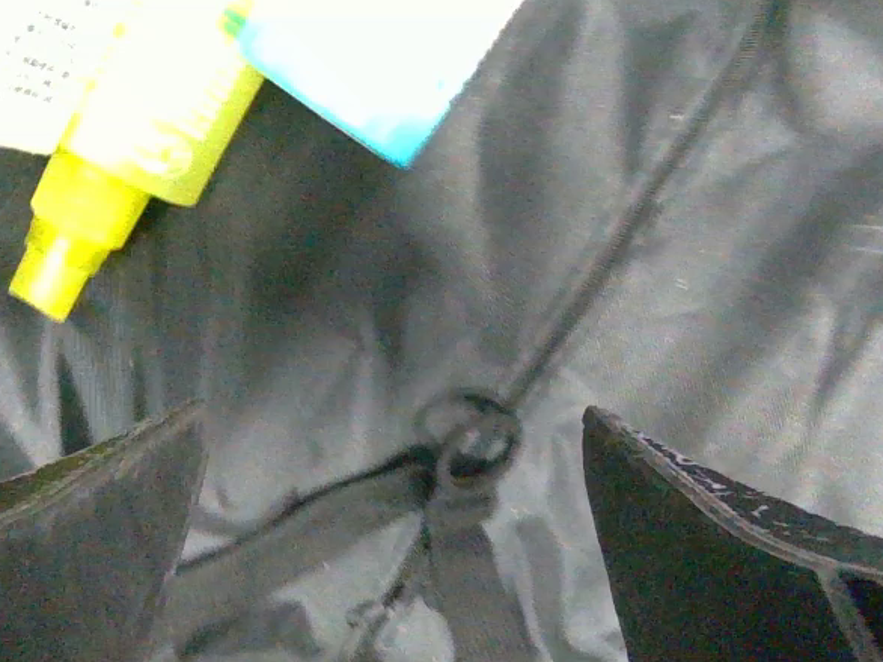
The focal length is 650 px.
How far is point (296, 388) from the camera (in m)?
0.181
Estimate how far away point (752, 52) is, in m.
0.180
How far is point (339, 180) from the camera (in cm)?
16.9
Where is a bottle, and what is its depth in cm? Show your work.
Pixel: (174, 88)
Edges: (78, 112), (207, 181)
Apparent size = √((207 - 78)² + (181 - 112)²) = 146 px
Physical size ≈ 3.1 cm
Distance from the camera = focal length · physical size / apparent size = 650 · 3.1 / 146 = 13.8 cm
